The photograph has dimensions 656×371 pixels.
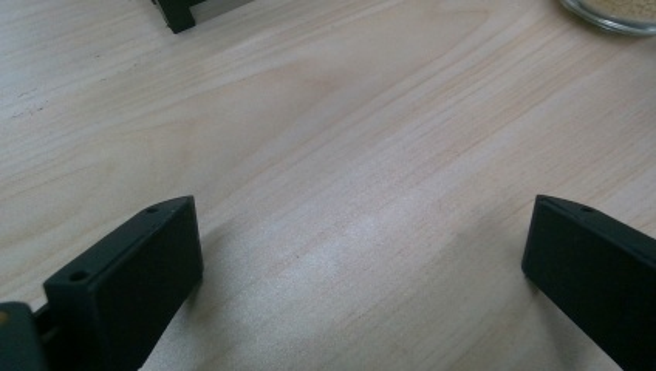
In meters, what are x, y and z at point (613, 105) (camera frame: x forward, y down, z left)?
(0.143, -0.034, -0.122)

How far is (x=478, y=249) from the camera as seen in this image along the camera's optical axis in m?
0.112

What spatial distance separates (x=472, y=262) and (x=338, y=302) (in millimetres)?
46

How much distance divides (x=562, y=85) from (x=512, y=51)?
0.088 ft

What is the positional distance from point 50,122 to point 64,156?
0.063 feet

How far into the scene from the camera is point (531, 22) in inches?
6.58

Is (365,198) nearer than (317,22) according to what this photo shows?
Yes

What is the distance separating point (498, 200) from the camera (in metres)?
0.120

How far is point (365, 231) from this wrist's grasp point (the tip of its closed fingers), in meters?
0.009

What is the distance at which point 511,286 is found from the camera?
0.106m

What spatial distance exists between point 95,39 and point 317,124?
0.114 metres

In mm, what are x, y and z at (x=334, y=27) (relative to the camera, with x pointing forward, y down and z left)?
(162, -77, -3)

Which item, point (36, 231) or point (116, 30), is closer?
point (36, 231)

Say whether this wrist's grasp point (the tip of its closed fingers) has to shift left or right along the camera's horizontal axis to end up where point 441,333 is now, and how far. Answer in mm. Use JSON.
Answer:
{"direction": "right", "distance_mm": 25}

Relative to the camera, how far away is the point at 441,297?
0.105 metres

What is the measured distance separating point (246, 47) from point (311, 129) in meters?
0.055

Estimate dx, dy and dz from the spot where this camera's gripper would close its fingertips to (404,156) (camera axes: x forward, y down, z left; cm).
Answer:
(1.5, -1.9, -2.0)

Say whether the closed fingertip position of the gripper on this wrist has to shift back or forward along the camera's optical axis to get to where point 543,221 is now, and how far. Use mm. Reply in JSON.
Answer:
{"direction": "back", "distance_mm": 31}

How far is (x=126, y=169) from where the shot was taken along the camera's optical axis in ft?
0.405

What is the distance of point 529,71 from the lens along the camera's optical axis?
0.493 ft

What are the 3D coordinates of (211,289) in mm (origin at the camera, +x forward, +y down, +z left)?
(98, 30, 34)

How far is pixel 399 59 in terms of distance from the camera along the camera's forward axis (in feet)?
0.503

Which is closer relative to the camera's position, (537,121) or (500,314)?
(500,314)

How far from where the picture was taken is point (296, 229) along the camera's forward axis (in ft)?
0.374
